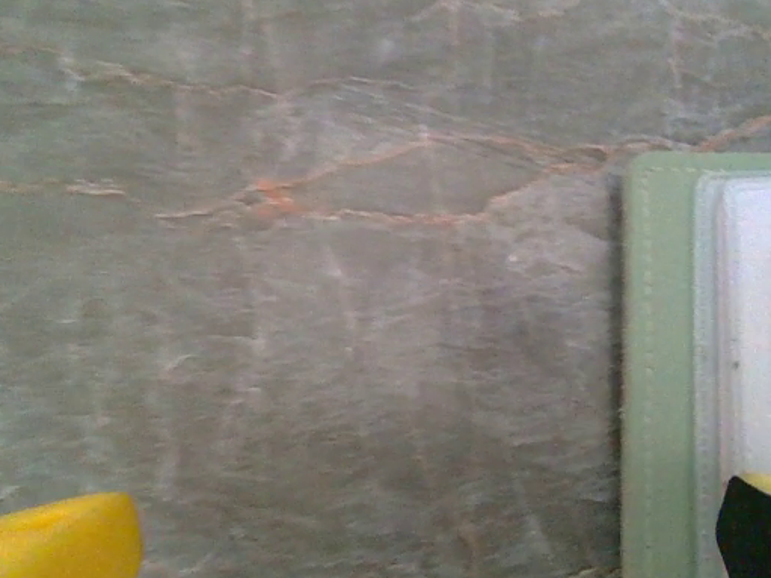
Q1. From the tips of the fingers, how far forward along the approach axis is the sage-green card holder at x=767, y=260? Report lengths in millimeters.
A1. Along where the gripper points, the separation between its tips and the sage-green card holder is 34 mm.

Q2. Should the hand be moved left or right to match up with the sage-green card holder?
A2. To line up with the sage-green card holder, the gripper must shift right.

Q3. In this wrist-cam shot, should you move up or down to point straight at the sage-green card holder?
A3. From the wrist cam's viewpoint, getting the tool on the sage-green card holder means going up.

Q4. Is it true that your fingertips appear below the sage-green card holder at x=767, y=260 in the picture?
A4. Yes.

